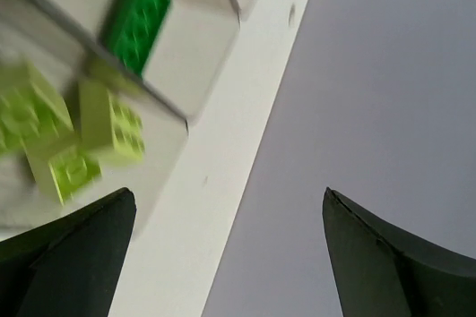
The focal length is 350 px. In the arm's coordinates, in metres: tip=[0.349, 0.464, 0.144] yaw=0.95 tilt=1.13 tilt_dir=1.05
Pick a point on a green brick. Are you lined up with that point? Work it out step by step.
Green brick: at (111, 127)
Where the gripper would land if lowered straight down: (27, 118)
Error right in the picture: about 0.020 m
Error up in the picture: about -0.008 m
Picture right, in the arm's axes = (cos(yaw), sin(yaw)) = (cos(0.95), sin(0.95)) = (0.582, 0.813)
Picture up, in the arm's axes = (-sin(yaw), cos(yaw)) = (-0.813, 0.582)
Move = error right * picture right + error up * picture up = 0.020 * (0.582, 0.813) + (-0.008) * (-0.813, 0.582) = (0.018, 0.012) m
New position = tip + move = (0.349, 0.464) + (0.018, 0.012) = (0.367, 0.476) m
Distance to move = sqrt(0.018^2 + 0.012^2) = 0.022 m
Lined up (within 0.02 m)? 0.022 >= 0.02, so no
